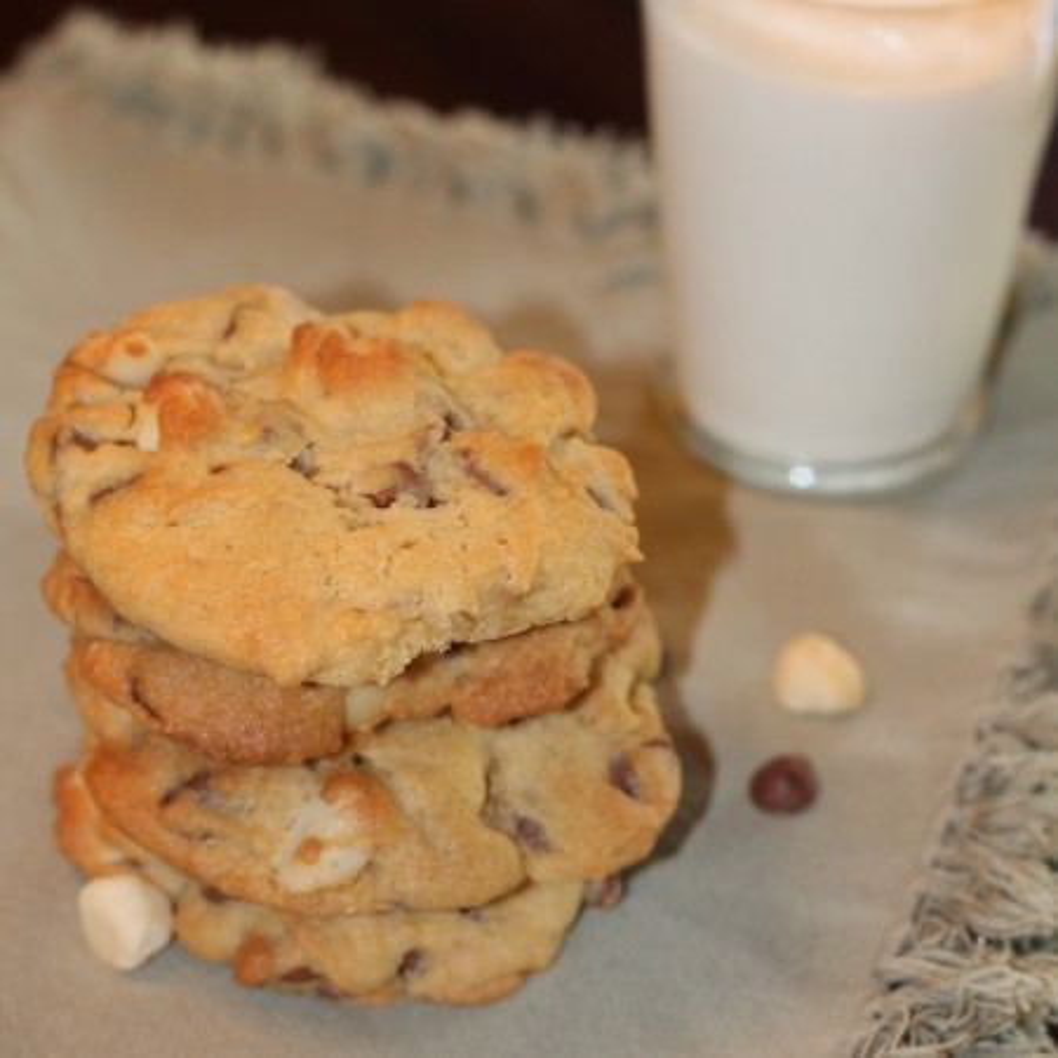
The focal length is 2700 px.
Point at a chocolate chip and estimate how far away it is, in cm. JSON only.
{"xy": [784, 784], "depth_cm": 42.0}
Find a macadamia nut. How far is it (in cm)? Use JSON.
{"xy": [819, 675], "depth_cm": 43.9}
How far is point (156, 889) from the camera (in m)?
0.39
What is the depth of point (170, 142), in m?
0.59
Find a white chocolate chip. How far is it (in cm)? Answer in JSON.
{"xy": [123, 920], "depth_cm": 38.8}
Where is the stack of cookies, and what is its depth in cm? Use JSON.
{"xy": [351, 638], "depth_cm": 35.1}
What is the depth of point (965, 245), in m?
0.47
